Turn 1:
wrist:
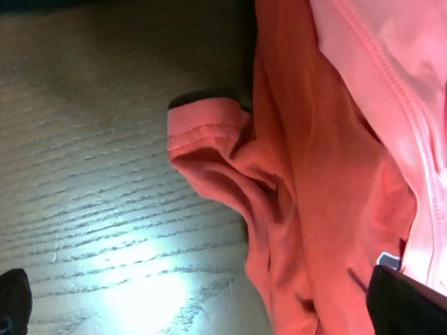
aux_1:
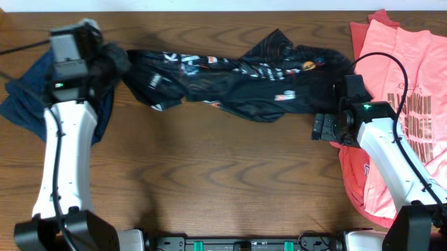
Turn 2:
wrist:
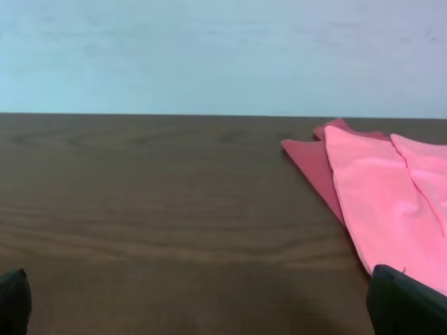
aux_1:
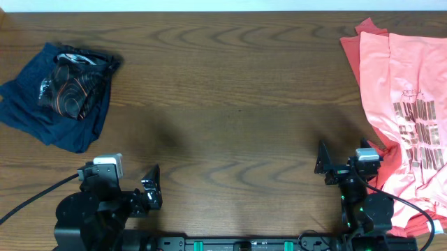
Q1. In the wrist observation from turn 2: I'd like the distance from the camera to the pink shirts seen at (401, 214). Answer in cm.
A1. I'd estimate 35.6 cm.

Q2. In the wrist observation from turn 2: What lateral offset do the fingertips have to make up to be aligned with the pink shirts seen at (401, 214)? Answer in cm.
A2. Probably 21.2 cm to the right.

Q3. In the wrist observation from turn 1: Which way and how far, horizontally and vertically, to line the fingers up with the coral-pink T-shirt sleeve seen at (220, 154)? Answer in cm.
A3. Just 1.1 cm to the right and 1.0 cm up.

